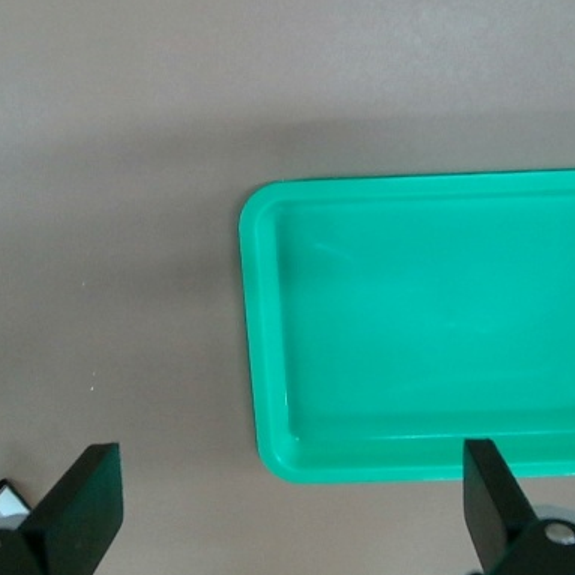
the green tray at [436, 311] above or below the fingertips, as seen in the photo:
Above
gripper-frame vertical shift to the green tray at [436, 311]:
Down: 0.038 metres
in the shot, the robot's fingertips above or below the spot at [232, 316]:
Below
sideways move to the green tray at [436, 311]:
Right: 0.102 metres
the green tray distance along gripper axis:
0.321 metres
